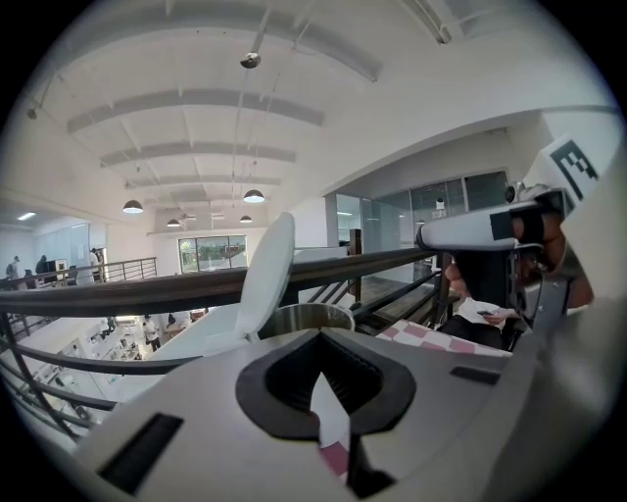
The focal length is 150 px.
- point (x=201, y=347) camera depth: 1.42 m
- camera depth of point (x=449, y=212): 2.47 m
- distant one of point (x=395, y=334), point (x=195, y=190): Point (x=195, y=190)
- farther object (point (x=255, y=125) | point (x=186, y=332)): Point (x=255, y=125)
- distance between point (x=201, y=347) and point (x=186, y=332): 0.27 m
